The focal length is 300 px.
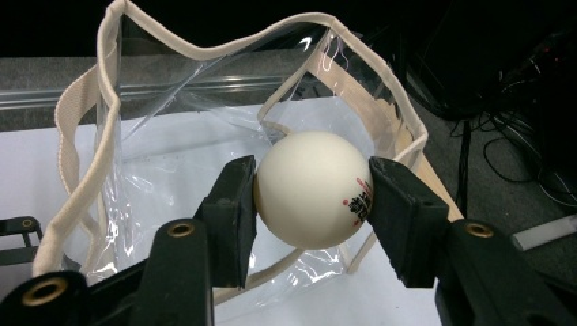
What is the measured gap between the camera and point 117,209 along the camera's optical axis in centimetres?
31.7

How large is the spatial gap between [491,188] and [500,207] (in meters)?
0.09

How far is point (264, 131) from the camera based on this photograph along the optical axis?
0.41m

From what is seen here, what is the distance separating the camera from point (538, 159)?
1423 mm

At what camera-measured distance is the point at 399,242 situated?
77 millimetres

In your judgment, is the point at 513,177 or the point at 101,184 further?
the point at 513,177

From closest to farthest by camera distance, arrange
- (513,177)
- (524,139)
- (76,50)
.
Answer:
(76,50)
(513,177)
(524,139)

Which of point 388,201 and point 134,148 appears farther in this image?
point 134,148

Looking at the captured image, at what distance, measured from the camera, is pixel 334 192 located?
82mm

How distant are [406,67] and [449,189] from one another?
61.3cm

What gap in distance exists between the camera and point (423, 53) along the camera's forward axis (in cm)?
142.7

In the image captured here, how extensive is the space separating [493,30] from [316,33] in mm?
1266

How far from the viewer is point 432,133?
4.648 feet

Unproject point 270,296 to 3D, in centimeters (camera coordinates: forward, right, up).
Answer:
(31.1, -1.9, -14.2)

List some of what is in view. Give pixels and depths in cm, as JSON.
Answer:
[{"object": "white ball", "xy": [313, 188], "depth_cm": 8.2}, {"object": "cream strap", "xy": [75, 116], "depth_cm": 20.5}]

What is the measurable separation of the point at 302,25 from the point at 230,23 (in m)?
0.74

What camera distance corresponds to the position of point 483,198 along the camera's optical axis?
1266 mm

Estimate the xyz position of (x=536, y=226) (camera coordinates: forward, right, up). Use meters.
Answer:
(1.215, 1.030, -0.264)
